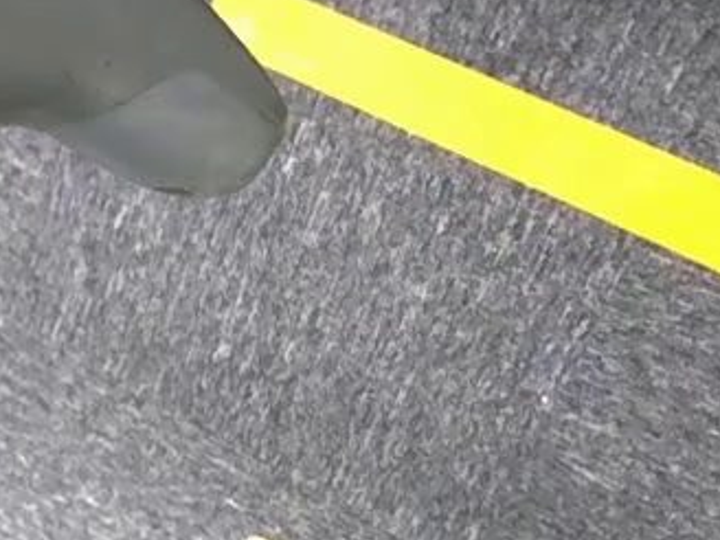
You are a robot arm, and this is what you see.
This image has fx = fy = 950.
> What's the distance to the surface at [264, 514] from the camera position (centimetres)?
83.4 centimetres
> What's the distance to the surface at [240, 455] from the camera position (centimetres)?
83.9 centimetres
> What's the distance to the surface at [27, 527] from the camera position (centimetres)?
92.8 centimetres
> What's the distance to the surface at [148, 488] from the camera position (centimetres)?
87.5 centimetres
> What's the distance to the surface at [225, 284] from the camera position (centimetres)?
83.8 centimetres
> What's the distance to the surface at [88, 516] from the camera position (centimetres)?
90.0 centimetres
